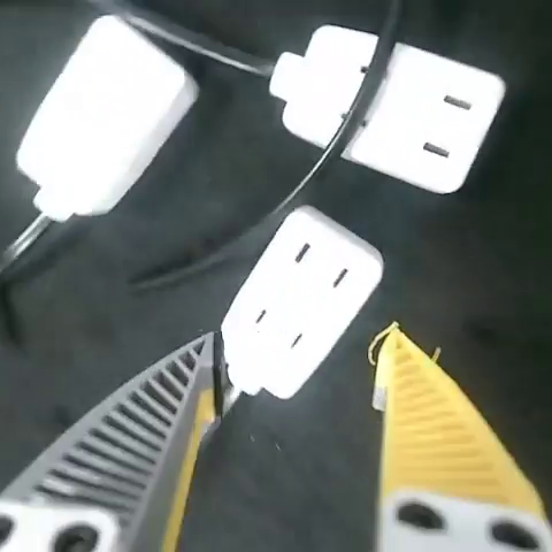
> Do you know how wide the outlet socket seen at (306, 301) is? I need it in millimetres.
Close to 30 millimetres.
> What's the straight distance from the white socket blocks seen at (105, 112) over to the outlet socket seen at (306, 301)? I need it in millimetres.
Roughly 76 millimetres.
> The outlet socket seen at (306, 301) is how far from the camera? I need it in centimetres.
It's about 14.2 centimetres away.
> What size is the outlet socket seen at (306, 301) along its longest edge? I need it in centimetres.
It's about 5.8 centimetres long.
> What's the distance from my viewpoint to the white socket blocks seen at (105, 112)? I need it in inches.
The white socket blocks seen at (105, 112) sits about 5.7 inches away.
